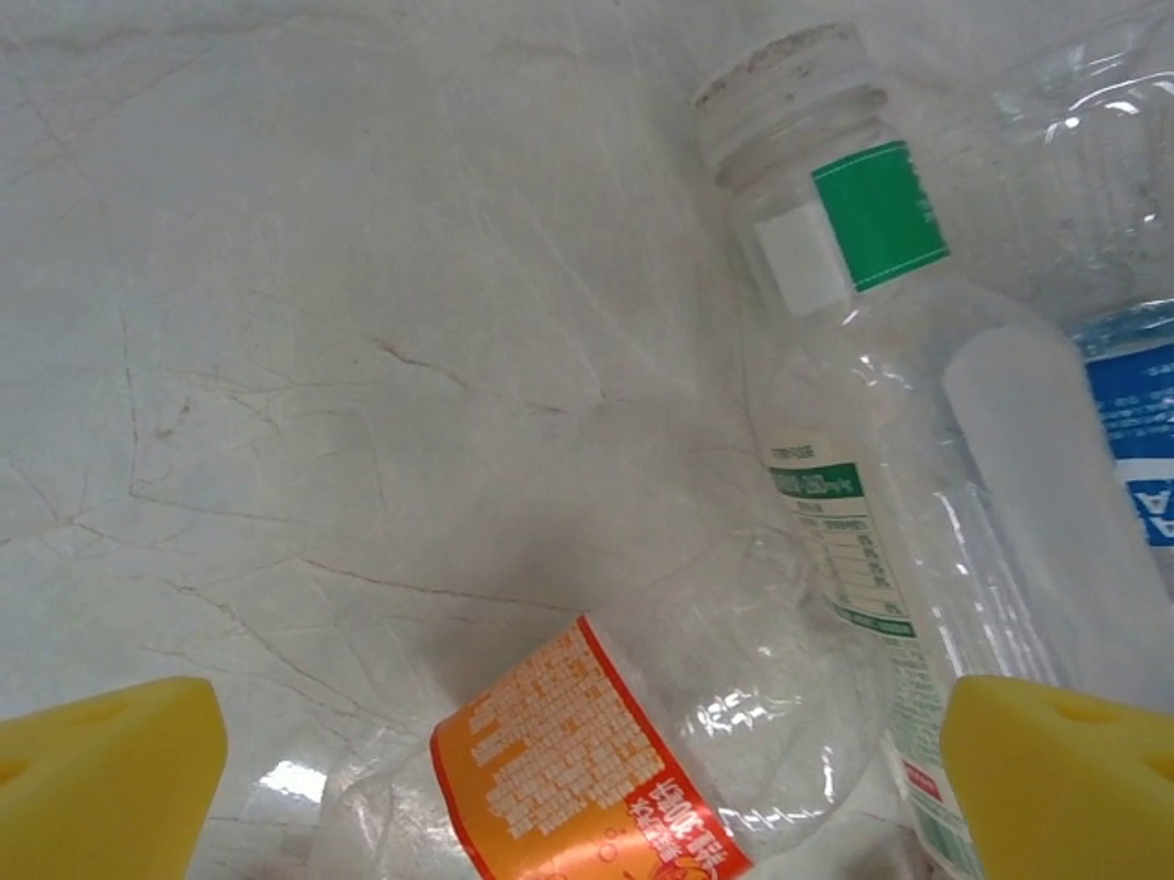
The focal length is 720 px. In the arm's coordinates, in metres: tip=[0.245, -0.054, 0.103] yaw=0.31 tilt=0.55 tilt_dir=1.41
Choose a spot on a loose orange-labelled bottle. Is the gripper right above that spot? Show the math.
Loose orange-labelled bottle: at (606, 761)
Spot straight below the gripper: (484, 597)
Gap right in the image ≈ 0.015 m
Gap up in the image ≈ -0.023 m
Image right, in the arm's axes = (cos(yaw), sin(yaw)) = (cos(0.31), sin(0.31)) = (0.952, 0.305)
Image up, in the arm's axes = (-sin(yaw), cos(yaw)) = (-0.305, 0.952)
Move = gap right × image right + gap up × image up = 0.015 × (0.952, 0.305) + (-0.023) × (-0.305, 0.952) = (0.021, -0.017) m
New position = tip + move = (0.245, -0.054) + (0.021, -0.017) = (0.266, -0.071) m
Distance to move = √(0.021² + (-0.017)²) = 0.027 m
Lined up (within 0.02 m)? 0.027 ≥ 0.02, so no
